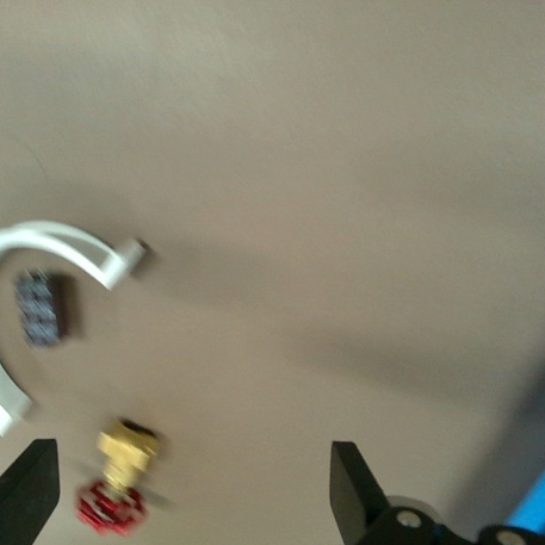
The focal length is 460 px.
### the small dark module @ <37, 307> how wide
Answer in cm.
2.9cm

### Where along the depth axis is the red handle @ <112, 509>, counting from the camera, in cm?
33.9cm

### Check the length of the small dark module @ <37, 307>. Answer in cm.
4.9cm

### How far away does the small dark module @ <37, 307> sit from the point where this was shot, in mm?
302mm

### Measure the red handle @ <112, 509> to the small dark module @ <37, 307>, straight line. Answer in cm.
16.0cm

